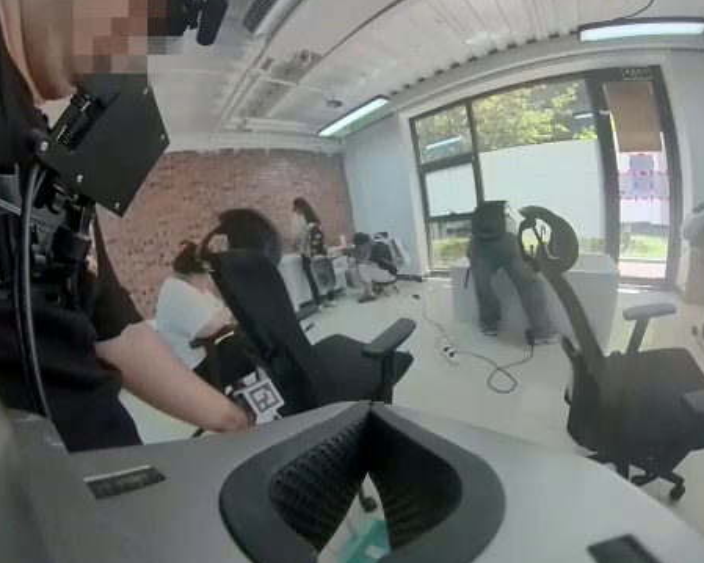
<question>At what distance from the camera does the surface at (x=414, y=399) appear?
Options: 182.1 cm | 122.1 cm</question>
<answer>182.1 cm</answer>
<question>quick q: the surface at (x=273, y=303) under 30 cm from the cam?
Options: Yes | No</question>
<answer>No</answer>
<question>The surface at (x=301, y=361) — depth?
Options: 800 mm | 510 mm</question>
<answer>800 mm</answer>
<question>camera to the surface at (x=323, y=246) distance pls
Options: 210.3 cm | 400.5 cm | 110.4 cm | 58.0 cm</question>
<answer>400.5 cm</answer>
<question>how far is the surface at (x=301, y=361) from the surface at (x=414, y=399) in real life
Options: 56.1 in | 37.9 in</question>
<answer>56.1 in</answer>
